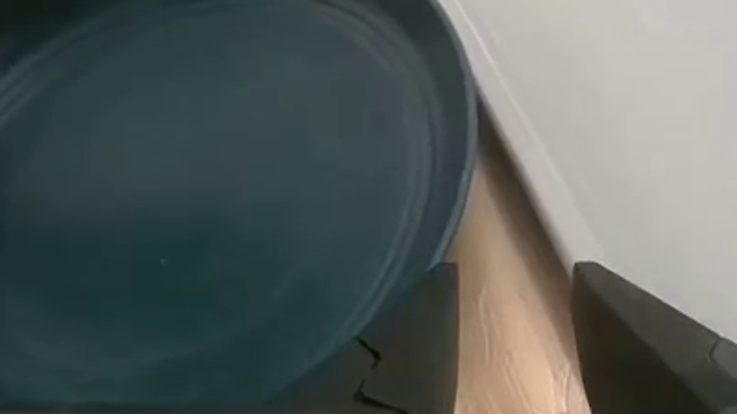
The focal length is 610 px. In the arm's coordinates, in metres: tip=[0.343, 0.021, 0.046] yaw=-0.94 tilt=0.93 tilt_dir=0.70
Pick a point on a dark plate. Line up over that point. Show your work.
Dark plate: at (191, 152)
Where the gripper would land: (517, 374)
Offset right in the picture: about -0.101 m
Offset up in the picture: about 0.067 m
Picture right, in the arm's axes = (cos(yaw), sin(yaw)) = (cos(-0.94), sin(-0.94)) = (0.590, -0.808)
Picture up, in the arm's axes = (-sin(yaw), cos(yaw)) = (0.808, 0.590)
Move = offset right * picture right + offset up * picture up = -0.101 * (0.590, -0.808) + 0.067 * (0.808, 0.590) = (-0.005, 0.121) m
Target = tip + move = (0.343, 0.021) + (-0.005, 0.121) = (0.338, 0.142) m
Length of the move = sqrt((-0.005)^2 + 0.121^2) = 0.121 m
Lined up before moving (within 0.02 m)? 0.121 >= 0.02, so no
